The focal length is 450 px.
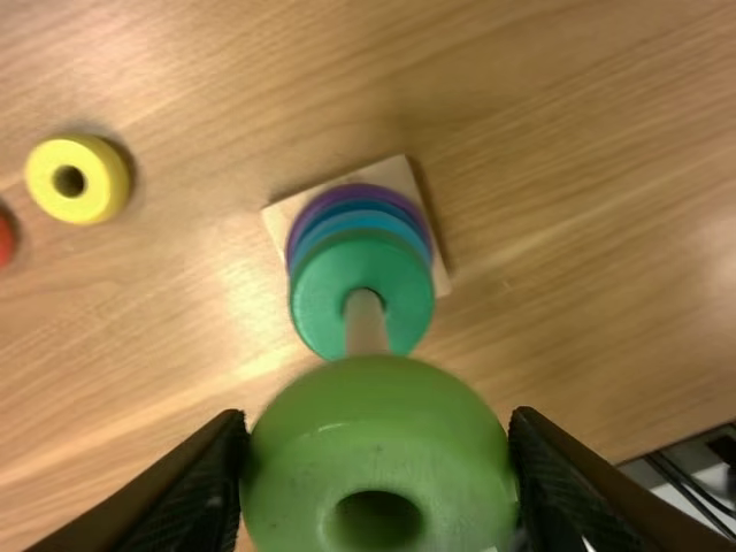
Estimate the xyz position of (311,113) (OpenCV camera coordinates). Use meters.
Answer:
(-0.033, -0.088, 0.246)

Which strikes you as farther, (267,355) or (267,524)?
(267,355)

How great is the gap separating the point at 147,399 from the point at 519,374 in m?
0.247

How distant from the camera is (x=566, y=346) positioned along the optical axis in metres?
0.295

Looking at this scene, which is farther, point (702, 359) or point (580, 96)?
point (702, 359)

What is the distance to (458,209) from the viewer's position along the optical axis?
0.266 m

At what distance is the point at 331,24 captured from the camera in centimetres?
23.4

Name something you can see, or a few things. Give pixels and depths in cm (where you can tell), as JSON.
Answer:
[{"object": "peg", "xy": [366, 323], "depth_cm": 14.5}, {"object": "dark green ring", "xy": [323, 301]}, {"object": "light green ring", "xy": [380, 454]}, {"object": "yellow ring", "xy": [79, 179]}]

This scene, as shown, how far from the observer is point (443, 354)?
293 millimetres

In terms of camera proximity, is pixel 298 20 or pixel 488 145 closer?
pixel 298 20

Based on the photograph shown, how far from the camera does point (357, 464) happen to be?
0.074 metres

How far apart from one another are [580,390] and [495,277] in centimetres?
10.5

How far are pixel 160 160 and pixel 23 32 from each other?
8.8 cm

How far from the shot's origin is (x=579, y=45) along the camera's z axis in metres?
0.241

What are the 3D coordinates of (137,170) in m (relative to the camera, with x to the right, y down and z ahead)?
(-0.132, -0.058, 0.251)

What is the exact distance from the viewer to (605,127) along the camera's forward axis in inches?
10.04

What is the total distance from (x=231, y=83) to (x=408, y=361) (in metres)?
0.211

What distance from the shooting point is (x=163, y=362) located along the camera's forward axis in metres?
0.287
